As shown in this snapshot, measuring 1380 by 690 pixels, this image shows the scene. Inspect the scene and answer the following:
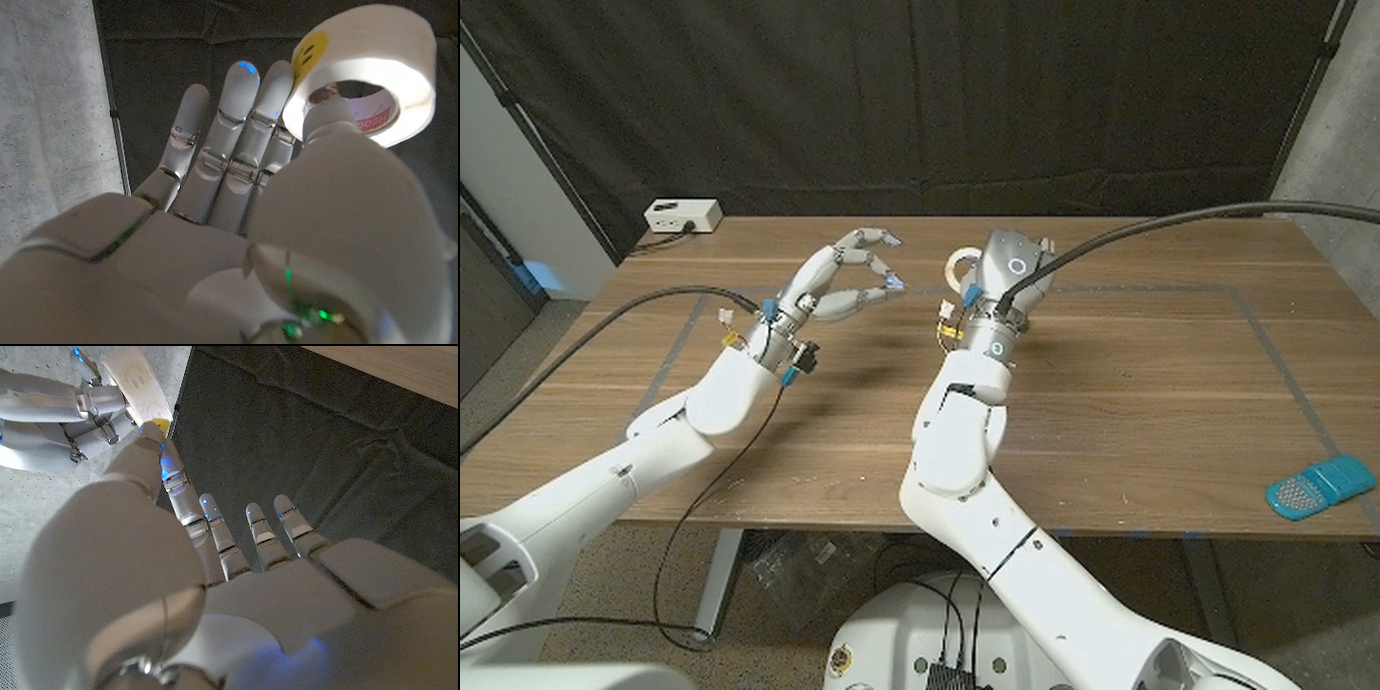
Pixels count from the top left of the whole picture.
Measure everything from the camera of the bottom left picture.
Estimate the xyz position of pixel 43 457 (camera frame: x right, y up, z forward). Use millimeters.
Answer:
(-175, 52, 187)

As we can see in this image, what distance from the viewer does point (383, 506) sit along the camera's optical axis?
0.453 metres

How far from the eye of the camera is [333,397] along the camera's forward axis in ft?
1.690

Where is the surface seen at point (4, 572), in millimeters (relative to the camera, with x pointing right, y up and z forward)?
(-1126, -252, 966)

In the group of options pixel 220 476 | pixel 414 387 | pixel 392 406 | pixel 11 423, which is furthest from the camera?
pixel 220 476

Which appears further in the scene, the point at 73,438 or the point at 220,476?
the point at 220,476

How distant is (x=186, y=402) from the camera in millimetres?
904

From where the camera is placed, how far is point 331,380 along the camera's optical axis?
517 millimetres

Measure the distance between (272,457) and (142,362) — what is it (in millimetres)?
497

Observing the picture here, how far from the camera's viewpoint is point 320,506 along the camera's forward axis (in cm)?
53.5

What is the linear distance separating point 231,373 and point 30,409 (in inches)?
27.88

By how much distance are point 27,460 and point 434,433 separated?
1.937ft

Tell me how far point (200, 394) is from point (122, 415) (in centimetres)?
70.2

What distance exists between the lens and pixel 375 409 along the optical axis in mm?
462

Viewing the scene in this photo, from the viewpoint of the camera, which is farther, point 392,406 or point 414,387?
point 392,406

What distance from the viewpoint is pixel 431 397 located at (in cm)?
40.4

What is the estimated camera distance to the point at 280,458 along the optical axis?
0.606m
